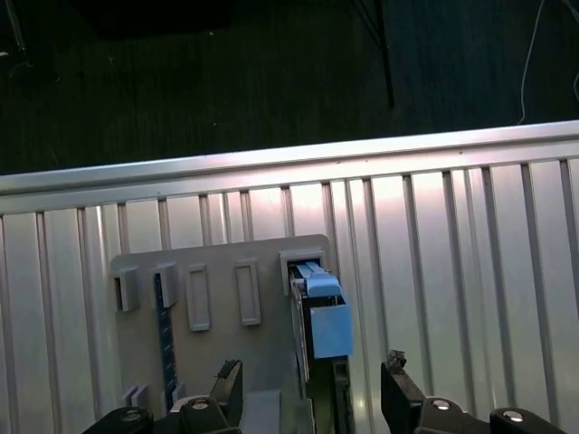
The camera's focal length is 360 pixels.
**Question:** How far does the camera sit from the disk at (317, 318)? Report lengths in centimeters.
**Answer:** 18 cm

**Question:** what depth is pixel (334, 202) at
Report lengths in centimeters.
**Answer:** 35 cm

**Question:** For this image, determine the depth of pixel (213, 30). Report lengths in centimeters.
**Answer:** 116 cm

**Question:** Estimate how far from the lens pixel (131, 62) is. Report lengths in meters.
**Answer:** 1.15 m

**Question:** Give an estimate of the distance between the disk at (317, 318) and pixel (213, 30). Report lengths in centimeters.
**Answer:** 122 cm

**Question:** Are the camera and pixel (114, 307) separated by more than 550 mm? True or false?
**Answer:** false

